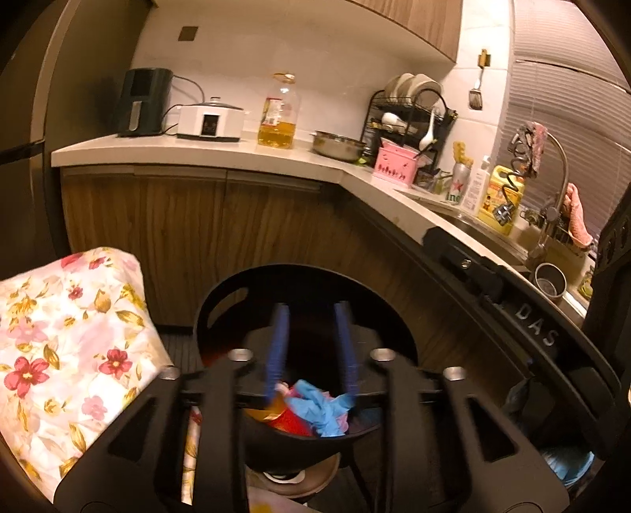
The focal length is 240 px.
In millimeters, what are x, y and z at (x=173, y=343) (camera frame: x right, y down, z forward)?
(-561, 371, 800)

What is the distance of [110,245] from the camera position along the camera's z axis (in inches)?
23.31

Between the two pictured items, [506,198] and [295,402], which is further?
[506,198]

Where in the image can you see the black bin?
(221, 304)

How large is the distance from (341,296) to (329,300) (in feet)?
0.059

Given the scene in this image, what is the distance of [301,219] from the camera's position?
0.773m

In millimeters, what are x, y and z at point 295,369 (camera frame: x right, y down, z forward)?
(-29, 195, 361)

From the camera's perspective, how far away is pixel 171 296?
0.762 metres

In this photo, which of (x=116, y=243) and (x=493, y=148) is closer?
(x=116, y=243)

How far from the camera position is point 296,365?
1.179 ft

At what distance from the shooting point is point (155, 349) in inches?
8.77

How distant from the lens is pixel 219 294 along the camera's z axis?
0.791 ft

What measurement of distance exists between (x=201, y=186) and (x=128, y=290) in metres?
0.424

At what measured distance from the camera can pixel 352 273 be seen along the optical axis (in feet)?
2.170

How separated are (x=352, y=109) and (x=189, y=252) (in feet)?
3.587

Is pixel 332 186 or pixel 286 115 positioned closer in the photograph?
pixel 332 186

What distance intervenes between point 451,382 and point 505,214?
61.4cm

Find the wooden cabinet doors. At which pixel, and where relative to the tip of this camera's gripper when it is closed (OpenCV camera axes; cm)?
(189, 237), offset (-38.4, -7.9, 55.1)

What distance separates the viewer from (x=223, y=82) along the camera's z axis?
2.900 ft
